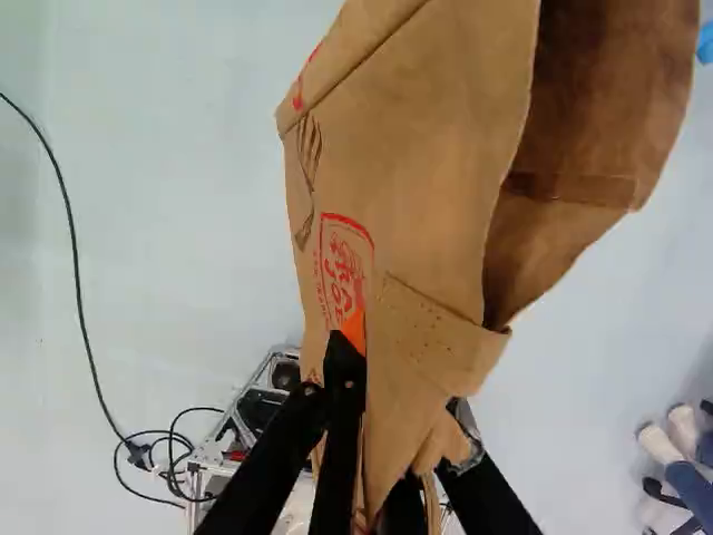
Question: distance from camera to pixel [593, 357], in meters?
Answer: That's 1.096 meters.

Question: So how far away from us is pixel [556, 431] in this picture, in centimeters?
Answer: About 117.1 centimeters from the camera.

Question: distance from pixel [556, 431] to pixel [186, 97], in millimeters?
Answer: Straight line: 1973 millimeters.

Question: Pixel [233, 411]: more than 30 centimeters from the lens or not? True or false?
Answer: True

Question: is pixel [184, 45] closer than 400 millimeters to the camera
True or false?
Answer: False

